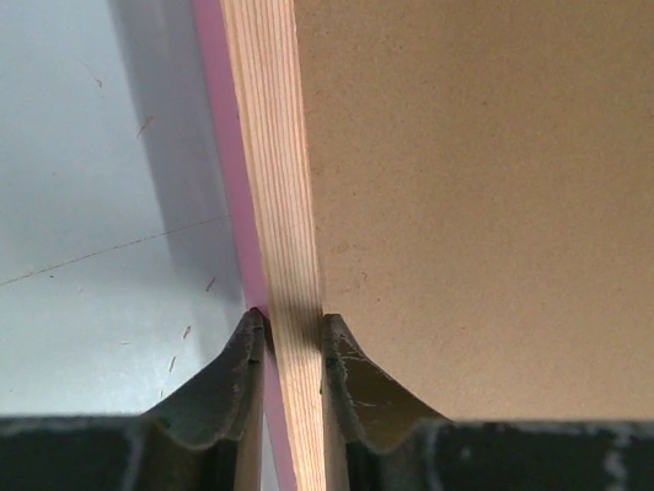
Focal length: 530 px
[request] Can you see whether the brown backing board at (541, 185) or the spot at (257, 102) is farther from the camera?
a. the brown backing board at (541, 185) b. the spot at (257, 102)
[reply] a. the brown backing board at (541, 185)
[request] Estimate how far the brown backing board at (541, 185) lies from the spot at (257, 102) in the physical scene.
a. 24 mm b. 51 mm c. 111 mm d. 11 mm
[reply] c. 111 mm
[request] Estimate depth: the spot at (296, 297).
a. 38 mm b. 136 mm c. 258 mm d. 72 mm
[reply] b. 136 mm
[request] Is the spot at (103, 422) nearer to the camera than the spot at (371, 311), or the other way round?
a. the spot at (371, 311) b. the spot at (103, 422)
[reply] b. the spot at (103, 422)
[request] camera to the spot at (21, 128) distance pls
a. 107 mm b. 56 mm
[reply] a. 107 mm
[request] Camera-to-spot at (66, 39) range?
a. 105 mm b. 49 mm
[reply] a. 105 mm
[request] Estimate the true distance between the spot at (21, 128) and the spot at (296, 297).
a. 73 mm b. 111 mm
[reply] a. 73 mm
[request] Depth reading at the spot at (39, 223)?
a. 116 mm b. 59 mm
[reply] a. 116 mm
